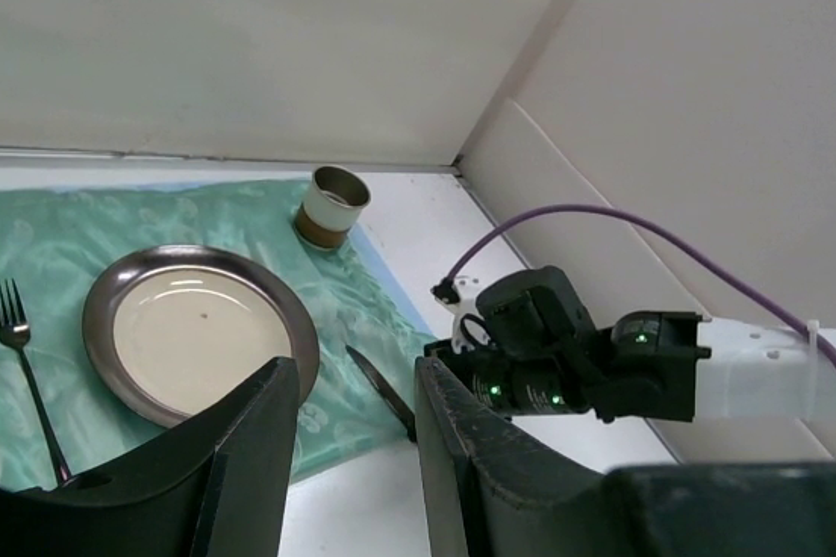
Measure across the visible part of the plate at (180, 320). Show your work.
True span ≈ 21.4 cm
Edges: (87, 350), (304, 310)
Span in pixels = √((304 - 87)² + (350 - 310)²) = 221 px
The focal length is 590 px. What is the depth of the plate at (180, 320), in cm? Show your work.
Distance = focal length · true span / span in pixels = 590 · 21.4 / 221 = 57.1 cm
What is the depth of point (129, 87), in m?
0.656
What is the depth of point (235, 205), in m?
0.687
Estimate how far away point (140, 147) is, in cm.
72.5
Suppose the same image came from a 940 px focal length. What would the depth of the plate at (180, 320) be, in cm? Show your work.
Distance = focal length · true span / span in pixels = 940 · 21.4 / 221 = 91.0 cm
